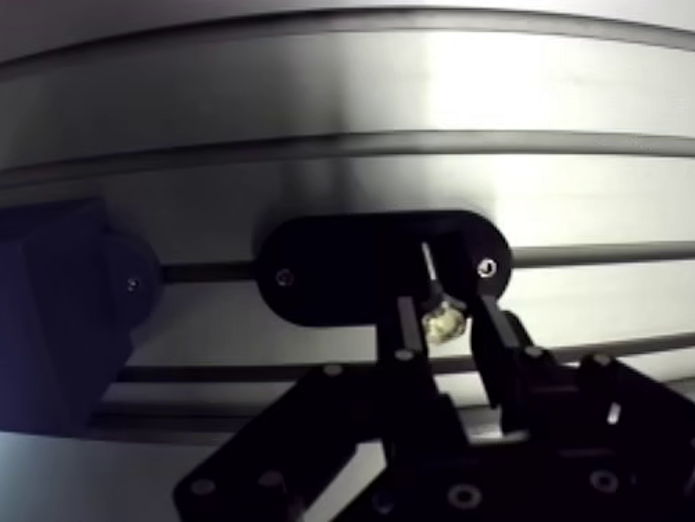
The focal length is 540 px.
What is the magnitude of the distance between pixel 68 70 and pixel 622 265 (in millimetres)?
260

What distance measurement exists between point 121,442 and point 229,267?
107mm

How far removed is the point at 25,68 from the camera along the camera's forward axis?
198 mm

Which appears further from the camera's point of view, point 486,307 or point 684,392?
point 684,392

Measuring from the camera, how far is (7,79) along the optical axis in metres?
0.197

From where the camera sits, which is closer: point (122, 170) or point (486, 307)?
point (486, 307)

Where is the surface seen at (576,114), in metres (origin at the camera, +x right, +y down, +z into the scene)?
(0.095, -0.061, 0.201)

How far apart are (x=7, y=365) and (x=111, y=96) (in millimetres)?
114

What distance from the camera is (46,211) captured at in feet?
0.618

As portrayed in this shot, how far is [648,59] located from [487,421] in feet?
0.601

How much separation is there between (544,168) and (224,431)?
188mm

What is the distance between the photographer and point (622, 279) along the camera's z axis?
0.737ft

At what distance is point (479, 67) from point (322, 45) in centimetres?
6.2

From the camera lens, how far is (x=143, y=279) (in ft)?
0.706

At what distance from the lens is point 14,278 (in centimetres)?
14.9

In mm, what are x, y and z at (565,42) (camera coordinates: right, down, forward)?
(89, -90, 192)

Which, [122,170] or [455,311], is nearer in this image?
[455,311]

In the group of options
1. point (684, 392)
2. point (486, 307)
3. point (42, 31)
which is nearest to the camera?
point (486, 307)

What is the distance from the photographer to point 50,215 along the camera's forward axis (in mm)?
180

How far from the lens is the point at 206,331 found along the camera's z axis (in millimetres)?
231

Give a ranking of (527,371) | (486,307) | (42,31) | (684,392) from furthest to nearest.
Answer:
(684,392)
(42,31)
(486,307)
(527,371)

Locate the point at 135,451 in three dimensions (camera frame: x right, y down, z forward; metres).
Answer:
(-0.106, 0.095, 0.239)

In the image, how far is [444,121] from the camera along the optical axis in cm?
20.2
